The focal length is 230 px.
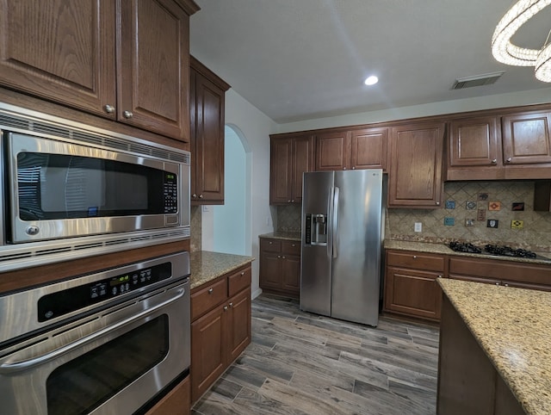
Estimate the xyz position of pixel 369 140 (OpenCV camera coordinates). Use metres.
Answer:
(1.25, -0.89, 3.05)

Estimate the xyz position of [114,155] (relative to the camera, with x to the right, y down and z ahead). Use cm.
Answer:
(-68, -22, 96)

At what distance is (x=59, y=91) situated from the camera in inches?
31.7

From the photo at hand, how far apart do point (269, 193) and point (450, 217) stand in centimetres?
252

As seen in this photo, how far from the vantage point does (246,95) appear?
2.85 metres

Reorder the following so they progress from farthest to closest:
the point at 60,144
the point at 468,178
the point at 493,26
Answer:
the point at 468,178 → the point at 493,26 → the point at 60,144

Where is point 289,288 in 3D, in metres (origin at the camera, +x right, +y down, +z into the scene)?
(0.21, 1.18, 3.33)

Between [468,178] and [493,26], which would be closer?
[493,26]

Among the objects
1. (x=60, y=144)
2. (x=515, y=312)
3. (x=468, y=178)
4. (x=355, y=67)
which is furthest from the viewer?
(x=468, y=178)

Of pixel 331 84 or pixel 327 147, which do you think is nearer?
pixel 331 84

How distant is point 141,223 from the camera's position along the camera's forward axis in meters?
1.07

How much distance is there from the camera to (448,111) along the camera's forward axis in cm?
291

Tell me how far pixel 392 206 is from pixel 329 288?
1.34 metres

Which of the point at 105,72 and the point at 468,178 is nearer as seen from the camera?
the point at 105,72

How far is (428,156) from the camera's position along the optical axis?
281cm

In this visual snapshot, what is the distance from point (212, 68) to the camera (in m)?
2.28

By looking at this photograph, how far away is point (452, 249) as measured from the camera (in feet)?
8.91

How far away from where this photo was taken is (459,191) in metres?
2.98

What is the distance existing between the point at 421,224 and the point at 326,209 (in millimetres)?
1414

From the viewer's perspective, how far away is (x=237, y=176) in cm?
340

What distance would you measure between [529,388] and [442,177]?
8.72 ft

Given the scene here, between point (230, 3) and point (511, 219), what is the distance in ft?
12.2

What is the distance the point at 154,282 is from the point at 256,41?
6.31ft
